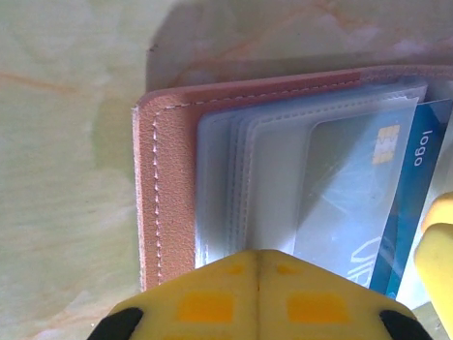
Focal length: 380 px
(1) Which sideways direction is away from the card holder seen at (167, 115) for the gripper, left or right?
Solution: right
(2) Toward which side of the picture must the blue credit card seen at (432, 117) be pushed to come into line with the gripper?
Solution: left
(3) Imagine the robot picked up the blue credit card seen at (432, 117) and placed it at the card holder seen at (167, 115). Would it have moved the object closer to the camera or farther from the camera?
Solution: closer
